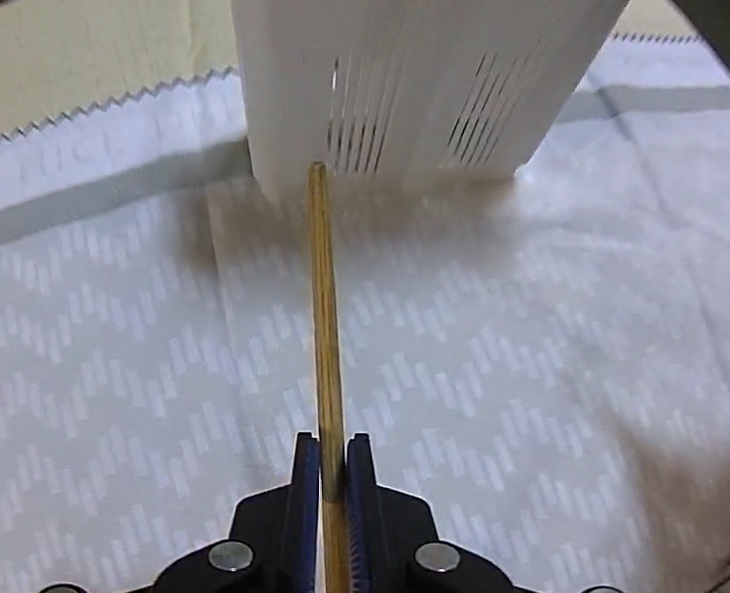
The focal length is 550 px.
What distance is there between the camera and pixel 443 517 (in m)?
0.210

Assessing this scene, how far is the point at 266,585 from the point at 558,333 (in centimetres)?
20.4

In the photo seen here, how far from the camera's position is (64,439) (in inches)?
7.92

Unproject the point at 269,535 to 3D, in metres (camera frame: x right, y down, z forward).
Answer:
(-0.016, 0.041, 0.085)

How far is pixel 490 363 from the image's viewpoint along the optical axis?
0.778 feet

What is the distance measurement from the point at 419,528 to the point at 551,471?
0.510 ft

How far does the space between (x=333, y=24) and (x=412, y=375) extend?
14.4cm

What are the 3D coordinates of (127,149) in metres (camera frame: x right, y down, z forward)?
(-0.122, -0.078, 0.257)

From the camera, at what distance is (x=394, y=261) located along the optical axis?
0.820ft

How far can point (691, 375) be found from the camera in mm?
247

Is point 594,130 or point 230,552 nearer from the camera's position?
point 230,552

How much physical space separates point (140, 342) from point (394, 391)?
11.2cm

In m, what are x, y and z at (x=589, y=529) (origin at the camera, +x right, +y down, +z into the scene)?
(0.102, 0.103, 0.213)

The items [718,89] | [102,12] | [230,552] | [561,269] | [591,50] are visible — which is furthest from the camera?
[718,89]

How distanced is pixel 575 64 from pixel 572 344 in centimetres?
12.7

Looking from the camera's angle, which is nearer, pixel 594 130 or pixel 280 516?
pixel 280 516

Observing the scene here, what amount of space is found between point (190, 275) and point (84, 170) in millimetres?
89

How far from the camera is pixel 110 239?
23.8 centimetres

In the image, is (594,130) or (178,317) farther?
(594,130)

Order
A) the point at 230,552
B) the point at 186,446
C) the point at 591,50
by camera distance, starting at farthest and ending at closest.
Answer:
1. the point at 186,446
2. the point at 591,50
3. the point at 230,552

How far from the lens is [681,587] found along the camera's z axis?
20.6cm

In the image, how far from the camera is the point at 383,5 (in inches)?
5.78

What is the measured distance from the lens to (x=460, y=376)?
233 millimetres
